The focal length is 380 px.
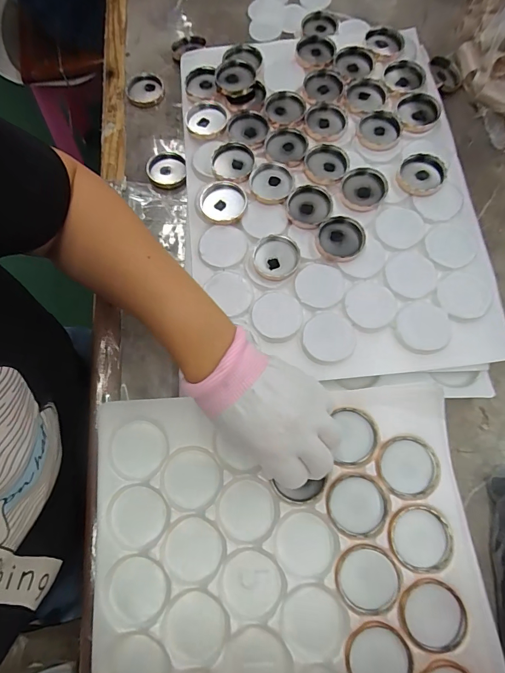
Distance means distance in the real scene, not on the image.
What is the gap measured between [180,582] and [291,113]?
50.7 cm

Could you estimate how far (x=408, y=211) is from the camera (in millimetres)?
425

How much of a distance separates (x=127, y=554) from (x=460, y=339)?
36.1 cm

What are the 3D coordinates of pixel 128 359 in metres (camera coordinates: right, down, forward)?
(-0.133, 0.027, 0.389)

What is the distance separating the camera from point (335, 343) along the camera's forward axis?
37.5 centimetres

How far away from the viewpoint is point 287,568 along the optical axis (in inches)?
11.82

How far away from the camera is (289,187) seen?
42.5 cm

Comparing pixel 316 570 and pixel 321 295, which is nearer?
pixel 316 570

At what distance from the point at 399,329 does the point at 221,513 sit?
241 mm

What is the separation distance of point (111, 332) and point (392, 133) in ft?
1.272

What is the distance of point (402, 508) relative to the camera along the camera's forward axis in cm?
31.5

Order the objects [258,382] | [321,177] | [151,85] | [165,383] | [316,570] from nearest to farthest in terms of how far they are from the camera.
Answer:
[258,382] < [316,570] < [165,383] < [321,177] < [151,85]

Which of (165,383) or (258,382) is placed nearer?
(258,382)

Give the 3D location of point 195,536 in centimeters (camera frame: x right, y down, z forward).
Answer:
(-4.9, 17.1, 30.5)

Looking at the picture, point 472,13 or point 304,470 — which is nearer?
point 304,470

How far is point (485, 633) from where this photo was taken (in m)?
0.292

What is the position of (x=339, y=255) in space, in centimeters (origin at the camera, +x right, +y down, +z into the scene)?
(8.7, -8.1, 39.9)

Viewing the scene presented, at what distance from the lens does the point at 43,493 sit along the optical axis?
0.890 ft

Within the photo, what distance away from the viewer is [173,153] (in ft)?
1.564

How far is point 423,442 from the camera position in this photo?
1.082 feet

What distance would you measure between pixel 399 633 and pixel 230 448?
0.633 ft

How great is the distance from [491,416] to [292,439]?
0.235 metres

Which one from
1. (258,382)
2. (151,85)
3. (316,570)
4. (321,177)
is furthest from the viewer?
(151,85)
